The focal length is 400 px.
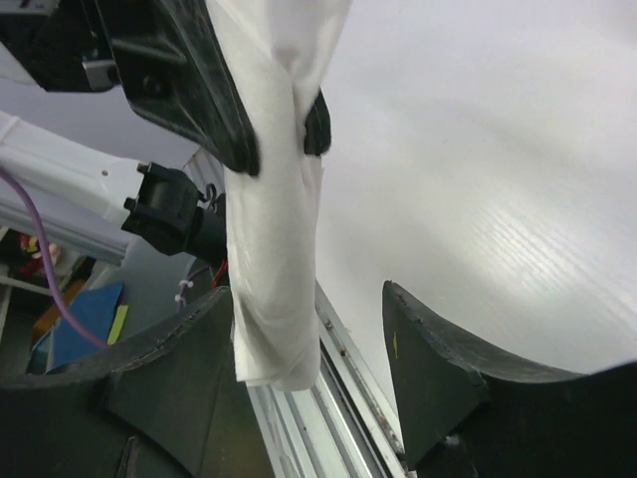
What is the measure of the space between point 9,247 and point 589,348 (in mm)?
2562

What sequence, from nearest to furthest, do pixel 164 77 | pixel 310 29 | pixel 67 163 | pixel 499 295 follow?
pixel 310 29 < pixel 164 77 < pixel 499 295 < pixel 67 163

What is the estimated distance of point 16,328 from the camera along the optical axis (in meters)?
2.128

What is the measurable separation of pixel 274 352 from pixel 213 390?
0.037 metres

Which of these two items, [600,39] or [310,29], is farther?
[600,39]

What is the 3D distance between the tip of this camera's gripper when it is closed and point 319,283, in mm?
264

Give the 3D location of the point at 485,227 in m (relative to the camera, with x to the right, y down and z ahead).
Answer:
(0.133, -0.012, 0.317)

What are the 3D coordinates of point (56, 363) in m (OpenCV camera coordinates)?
(-0.493, 0.228, 0.726)

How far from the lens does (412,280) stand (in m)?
0.341

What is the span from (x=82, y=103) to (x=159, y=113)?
0.620m

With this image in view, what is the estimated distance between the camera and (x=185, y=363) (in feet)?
0.311

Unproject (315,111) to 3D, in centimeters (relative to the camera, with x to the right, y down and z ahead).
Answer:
(-0.1, -3.4, 10.2)

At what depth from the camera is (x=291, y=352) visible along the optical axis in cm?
15.6

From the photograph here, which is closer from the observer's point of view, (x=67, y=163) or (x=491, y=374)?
(x=491, y=374)

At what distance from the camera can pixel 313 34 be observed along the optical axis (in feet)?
0.308

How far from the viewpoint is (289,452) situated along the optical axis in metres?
0.351

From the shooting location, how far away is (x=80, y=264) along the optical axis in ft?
7.001

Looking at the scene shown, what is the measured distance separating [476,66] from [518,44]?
0.040 m

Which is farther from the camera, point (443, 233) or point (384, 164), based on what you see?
point (384, 164)

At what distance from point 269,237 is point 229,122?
0.115 feet

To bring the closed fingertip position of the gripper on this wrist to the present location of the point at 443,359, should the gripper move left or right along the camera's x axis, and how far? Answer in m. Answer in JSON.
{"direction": "right", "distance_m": 0.029}

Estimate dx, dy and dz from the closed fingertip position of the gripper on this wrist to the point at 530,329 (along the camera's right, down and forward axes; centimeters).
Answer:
(14.8, 4.0, 11.7)

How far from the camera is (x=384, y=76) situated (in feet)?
1.578

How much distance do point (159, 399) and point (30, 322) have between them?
8.841ft

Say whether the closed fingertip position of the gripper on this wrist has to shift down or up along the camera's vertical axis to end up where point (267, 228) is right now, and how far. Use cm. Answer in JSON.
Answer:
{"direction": "up", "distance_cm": 2.3}

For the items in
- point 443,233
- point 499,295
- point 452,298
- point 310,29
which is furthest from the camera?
point 443,233

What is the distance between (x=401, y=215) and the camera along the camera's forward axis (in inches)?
14.81
